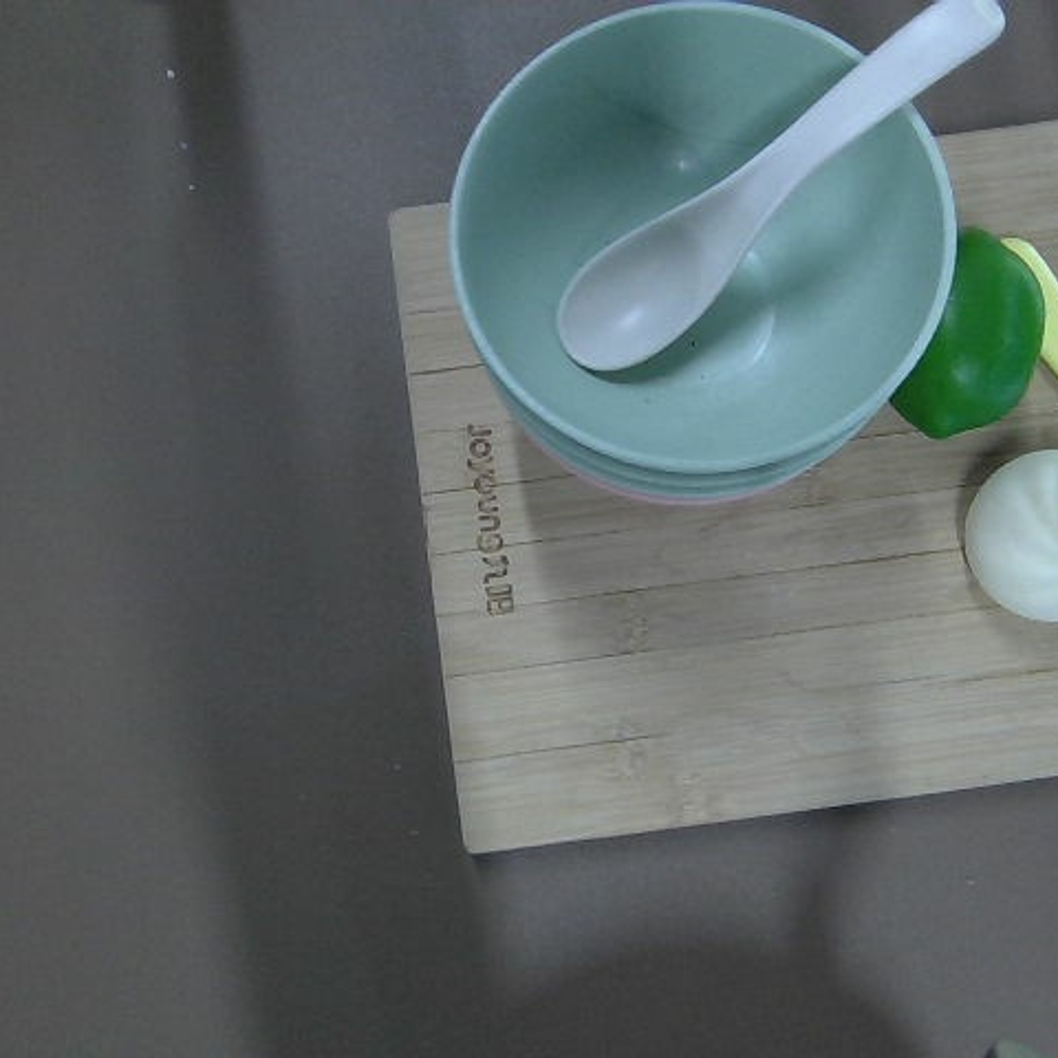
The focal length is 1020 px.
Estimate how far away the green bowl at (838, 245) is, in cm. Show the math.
Real size ≈ 13.7 cm
Opposite edges: (525, 68), (867, 421)
Size in pixels = √((867 − 525)² + (421 − 68)²) = 492 px
Distance = focal length × real size ÷ size in pixels = 1020 × 13.7 ÷ 492 = 28.4 cm
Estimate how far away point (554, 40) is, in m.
0.398
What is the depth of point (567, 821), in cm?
37.0
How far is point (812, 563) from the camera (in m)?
0.375
